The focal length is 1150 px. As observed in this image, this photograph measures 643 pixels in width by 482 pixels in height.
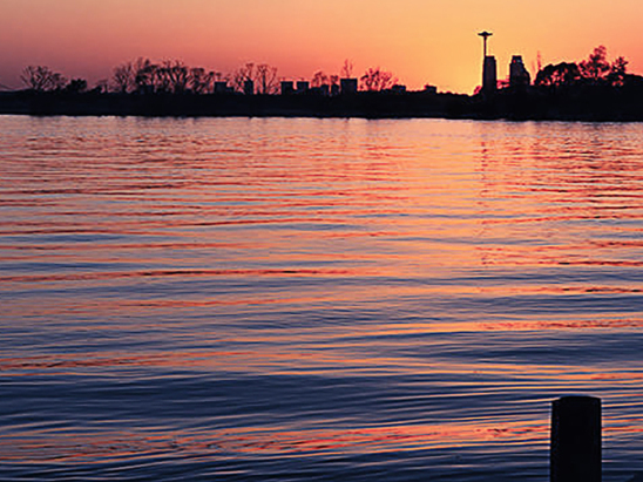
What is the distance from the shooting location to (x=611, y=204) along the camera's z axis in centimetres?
4884

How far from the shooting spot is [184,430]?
44.3ft

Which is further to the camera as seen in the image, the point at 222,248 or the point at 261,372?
the point at 222,248

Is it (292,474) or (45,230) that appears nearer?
(292,474)

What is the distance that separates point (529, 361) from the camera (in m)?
17.5

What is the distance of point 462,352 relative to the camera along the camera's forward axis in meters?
18.1

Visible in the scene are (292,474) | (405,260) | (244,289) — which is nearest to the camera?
(292,474)

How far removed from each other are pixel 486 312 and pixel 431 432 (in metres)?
9.07

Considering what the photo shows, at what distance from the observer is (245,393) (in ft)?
50.5

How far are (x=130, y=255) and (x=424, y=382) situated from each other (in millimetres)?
16177

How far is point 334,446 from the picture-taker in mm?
12776

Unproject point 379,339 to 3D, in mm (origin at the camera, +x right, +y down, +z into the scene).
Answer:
(970, 1643, 19121)

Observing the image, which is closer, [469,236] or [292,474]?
[292,474]

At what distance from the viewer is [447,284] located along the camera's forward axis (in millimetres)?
25620

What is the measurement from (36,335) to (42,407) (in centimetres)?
509

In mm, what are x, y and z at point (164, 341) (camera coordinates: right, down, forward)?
(-2610, 1683, 19277)

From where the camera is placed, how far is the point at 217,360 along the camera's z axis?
17.8 metres

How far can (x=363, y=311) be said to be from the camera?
72.3 feet

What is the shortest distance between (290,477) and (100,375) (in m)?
5.76

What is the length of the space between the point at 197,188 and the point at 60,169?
16.7 metres

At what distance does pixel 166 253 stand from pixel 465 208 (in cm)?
1875

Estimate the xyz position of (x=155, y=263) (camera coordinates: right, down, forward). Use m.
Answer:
(-4.17, 0.56, 29.04)

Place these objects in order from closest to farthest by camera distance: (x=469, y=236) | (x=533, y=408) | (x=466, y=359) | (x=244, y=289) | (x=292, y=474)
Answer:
(x=292, y=474) → (x=533, y=408) → (x=466, y=359) → (x=244, y=289) → (x=469, y=236)
